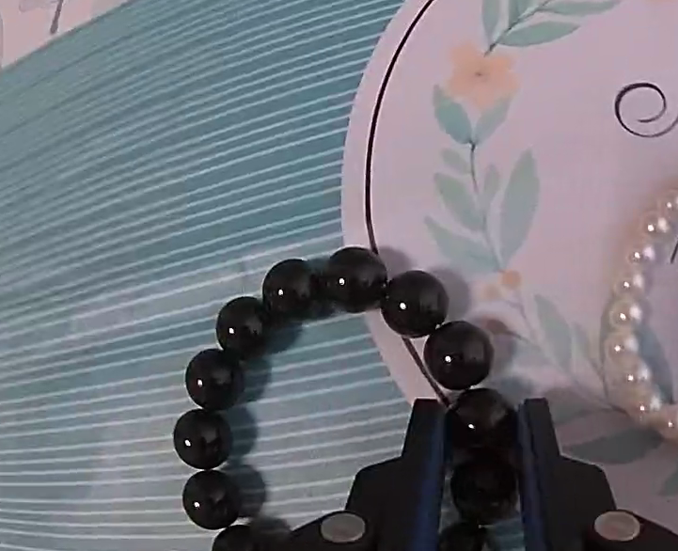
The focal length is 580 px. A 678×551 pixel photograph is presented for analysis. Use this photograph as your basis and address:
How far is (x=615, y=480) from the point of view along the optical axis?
0.386 ft

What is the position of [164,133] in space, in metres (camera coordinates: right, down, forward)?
(-0.058, -0.044, 0.177)

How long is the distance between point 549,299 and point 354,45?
0.304 ft

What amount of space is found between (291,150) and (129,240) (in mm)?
59

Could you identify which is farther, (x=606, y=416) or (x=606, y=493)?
(x=606, y=416)

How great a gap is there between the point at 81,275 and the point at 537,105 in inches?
5.85

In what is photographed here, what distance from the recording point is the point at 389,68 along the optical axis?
15.7 cm

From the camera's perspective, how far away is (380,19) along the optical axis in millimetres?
162

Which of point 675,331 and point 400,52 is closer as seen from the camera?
point 675,331

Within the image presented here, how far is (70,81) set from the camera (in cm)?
20.0

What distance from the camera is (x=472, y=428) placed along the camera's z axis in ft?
0.401

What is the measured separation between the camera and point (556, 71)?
0.141 m

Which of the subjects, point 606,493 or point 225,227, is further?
point 225,227

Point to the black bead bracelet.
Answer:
(214, 378)

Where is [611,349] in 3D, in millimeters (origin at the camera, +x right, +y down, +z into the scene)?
(62, 18, 122)

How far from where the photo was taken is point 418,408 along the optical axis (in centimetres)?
11.8

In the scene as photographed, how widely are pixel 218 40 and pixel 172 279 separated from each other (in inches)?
3.11

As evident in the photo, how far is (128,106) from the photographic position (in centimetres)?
18.6
